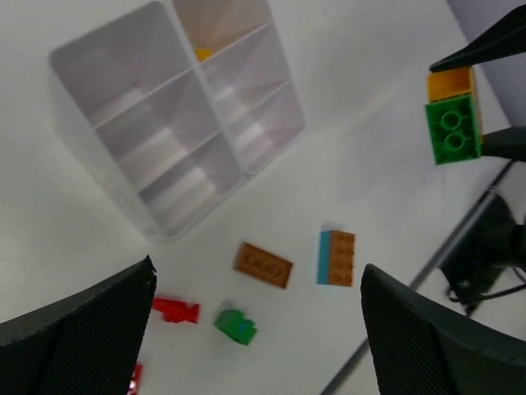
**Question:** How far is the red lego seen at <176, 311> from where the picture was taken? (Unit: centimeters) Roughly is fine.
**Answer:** About 38 centimeters from the camera.

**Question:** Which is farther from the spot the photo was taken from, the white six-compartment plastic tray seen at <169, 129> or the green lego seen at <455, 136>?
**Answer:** The white six-compartment plastic tray is farther.

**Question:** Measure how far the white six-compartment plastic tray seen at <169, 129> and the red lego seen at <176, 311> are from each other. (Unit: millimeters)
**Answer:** roughly 183 millimeters

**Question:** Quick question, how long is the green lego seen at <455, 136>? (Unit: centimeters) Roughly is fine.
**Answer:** It measures roughly 5 centimeters.

